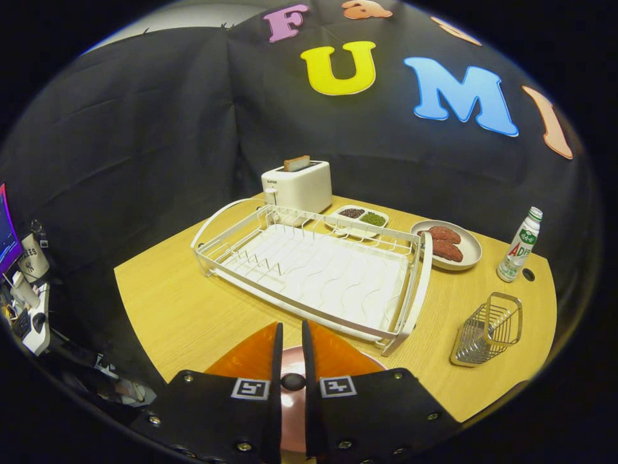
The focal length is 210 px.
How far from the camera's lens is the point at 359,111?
61.3 cm

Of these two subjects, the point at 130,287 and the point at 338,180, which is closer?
the point at 130,287

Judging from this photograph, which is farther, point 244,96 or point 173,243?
point 244,96

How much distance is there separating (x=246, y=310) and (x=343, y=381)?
30.1cm

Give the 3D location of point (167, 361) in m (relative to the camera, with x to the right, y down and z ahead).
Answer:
(-0.214, 0.228, 0.207)

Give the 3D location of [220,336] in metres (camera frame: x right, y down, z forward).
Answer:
(-0.135, 0.186, 0.269)

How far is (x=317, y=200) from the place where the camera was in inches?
25.12

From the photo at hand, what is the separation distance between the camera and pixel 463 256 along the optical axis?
16.39 inches

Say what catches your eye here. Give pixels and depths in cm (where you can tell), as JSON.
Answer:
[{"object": "pink plate", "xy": [294, 419]}, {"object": "basket", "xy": [487, 329]}, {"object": "spoon", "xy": [293, 381]}, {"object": "rack", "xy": [318, 270], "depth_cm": 41.2}]

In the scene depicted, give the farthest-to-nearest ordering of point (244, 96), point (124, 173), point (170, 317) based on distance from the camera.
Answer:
point (244, 96), point (124, 173), point (170, 317)

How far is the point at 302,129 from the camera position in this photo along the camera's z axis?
0.779 metres

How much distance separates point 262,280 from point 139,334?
0.925ft

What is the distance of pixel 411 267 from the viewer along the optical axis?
0.390 metres

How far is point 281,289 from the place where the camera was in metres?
0.366

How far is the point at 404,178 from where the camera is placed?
25.60 inches

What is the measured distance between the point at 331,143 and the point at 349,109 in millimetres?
175

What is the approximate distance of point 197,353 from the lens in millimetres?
234

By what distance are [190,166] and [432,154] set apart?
0.957m
